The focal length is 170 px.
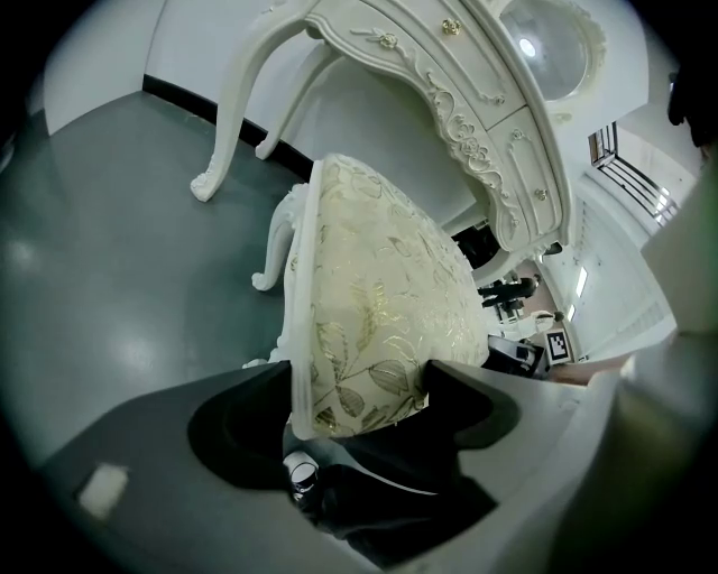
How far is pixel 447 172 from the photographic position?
25.03 inches

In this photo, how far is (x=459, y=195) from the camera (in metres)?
0.714

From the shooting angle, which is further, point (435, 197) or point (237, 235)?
point (435, 197)

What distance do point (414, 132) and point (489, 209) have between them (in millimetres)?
453

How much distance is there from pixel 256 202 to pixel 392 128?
60.0 centimetres

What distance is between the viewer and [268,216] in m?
0.540

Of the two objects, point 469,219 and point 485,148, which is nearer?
point 485,148

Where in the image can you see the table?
(449, 89)

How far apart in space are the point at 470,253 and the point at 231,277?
130.6 centimetres

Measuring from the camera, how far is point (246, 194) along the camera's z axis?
19.80 inches

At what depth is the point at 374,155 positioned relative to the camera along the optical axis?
0.630 m

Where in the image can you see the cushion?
(370, 315)

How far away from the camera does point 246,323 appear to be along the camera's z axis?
1.232ft

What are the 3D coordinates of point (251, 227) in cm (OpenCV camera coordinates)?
(-35.6, -18.8, 48.4)

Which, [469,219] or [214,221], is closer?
[214,221]

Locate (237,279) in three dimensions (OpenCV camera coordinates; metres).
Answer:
(-0.334, -0.012, 0.399)

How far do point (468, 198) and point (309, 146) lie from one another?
2.632 feet

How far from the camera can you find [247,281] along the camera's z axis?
417 millimetres

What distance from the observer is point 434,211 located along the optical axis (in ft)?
2.668
